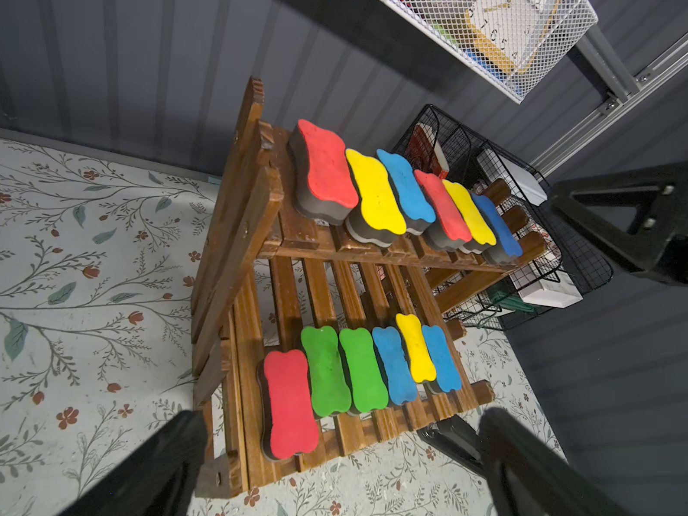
Report the depth value at the spot at pixel 624,306. Use cm.
About 60.9 cm.
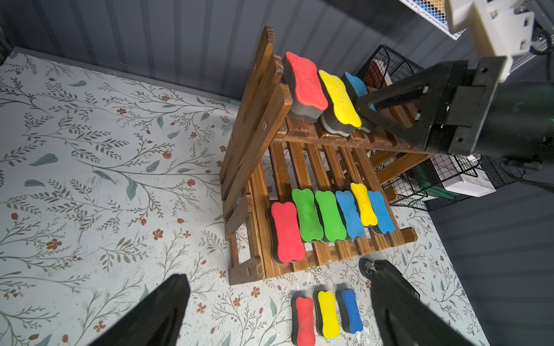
Report the depth value at the spot at pixel 385,100. Use cm.
About 21.5 cm.
